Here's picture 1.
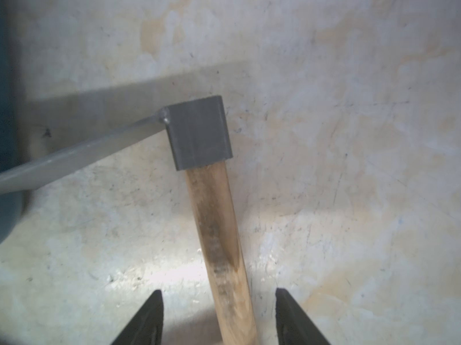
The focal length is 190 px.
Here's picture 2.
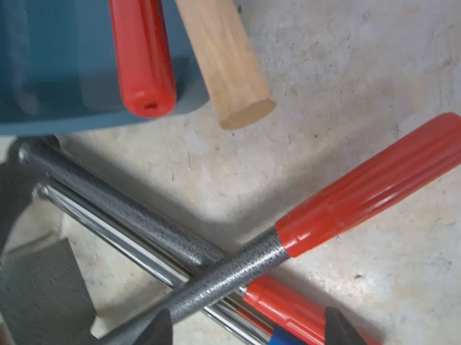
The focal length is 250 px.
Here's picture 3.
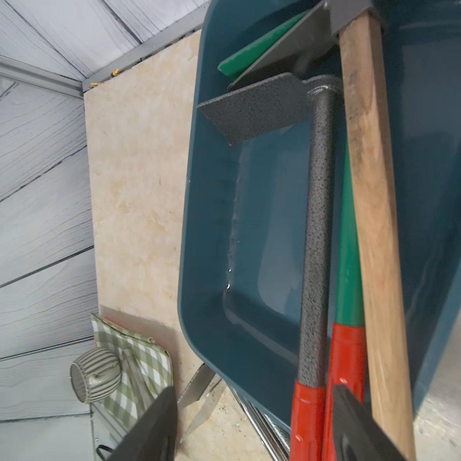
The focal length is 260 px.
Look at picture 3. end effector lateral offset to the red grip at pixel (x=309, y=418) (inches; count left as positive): -1.5
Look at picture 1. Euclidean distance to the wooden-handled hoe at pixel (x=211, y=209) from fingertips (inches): 1.5
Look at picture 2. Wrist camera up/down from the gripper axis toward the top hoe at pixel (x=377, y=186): up
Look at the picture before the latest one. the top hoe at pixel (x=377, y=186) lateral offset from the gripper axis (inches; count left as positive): -2.5
